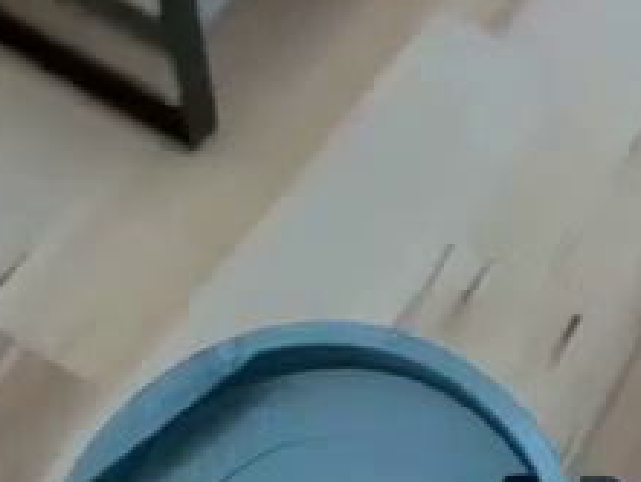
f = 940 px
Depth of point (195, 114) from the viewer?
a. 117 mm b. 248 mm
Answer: b
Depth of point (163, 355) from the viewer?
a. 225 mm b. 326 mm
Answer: a
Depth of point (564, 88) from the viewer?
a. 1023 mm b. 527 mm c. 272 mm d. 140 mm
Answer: c
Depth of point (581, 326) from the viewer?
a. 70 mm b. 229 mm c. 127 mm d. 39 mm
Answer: b
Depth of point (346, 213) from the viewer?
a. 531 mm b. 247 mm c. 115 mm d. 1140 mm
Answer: b
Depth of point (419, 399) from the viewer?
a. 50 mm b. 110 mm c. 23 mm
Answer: b
